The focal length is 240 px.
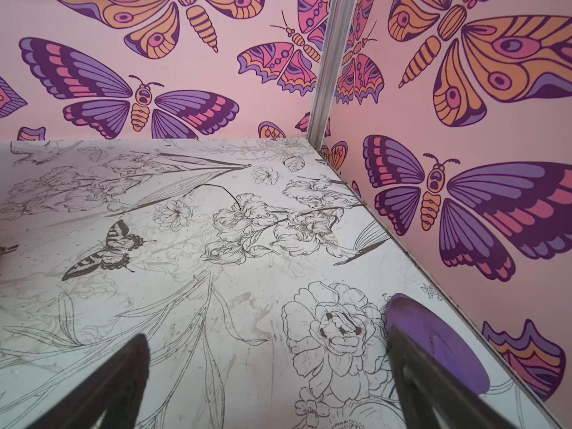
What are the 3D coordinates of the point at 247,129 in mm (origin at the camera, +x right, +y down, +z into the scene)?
(-97, -194, 579)

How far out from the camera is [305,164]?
492 millimetres

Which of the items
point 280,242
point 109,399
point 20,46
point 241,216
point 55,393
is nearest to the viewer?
point 109,399

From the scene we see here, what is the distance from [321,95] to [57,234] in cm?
54.8

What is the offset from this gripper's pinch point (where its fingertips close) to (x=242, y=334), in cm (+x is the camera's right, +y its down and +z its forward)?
(-3.3, 5.5, 12.7)

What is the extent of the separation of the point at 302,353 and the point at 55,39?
1.944 ft

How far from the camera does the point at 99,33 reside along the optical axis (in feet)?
1.296

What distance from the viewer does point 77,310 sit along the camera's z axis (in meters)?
0.211

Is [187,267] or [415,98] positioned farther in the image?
[415,98]

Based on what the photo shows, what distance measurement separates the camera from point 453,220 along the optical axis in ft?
1.106

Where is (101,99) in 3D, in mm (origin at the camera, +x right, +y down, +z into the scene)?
(-365, -213, 447)

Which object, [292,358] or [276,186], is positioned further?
[276,186]

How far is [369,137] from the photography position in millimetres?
473

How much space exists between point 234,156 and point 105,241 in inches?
10.63

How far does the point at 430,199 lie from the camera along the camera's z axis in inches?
14.42

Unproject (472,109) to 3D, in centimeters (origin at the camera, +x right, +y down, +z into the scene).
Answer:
(21.9, -11.7, 30.2)

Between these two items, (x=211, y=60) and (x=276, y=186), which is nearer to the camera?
(x=276, y=186)

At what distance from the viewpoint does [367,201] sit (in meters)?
0.494

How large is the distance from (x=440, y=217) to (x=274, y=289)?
0.253m

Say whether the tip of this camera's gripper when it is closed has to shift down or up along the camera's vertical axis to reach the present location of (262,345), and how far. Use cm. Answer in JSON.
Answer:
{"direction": "down", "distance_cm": 6.1}

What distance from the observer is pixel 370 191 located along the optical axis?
483 millimetres

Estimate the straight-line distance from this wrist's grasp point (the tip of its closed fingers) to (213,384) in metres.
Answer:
0.132

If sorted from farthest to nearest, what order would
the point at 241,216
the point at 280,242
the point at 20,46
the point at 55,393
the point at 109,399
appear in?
the point at 20,46 → the point at 241,216 → the point at 280,242 → the point at 55,393 → the point at 109,399

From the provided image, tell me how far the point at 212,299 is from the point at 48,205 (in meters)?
0.267

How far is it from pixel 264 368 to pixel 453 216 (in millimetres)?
296

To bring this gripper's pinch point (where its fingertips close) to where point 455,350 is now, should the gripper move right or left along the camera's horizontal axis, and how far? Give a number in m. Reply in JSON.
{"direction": "right", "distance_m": 0.152}

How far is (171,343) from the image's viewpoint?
20.5cm
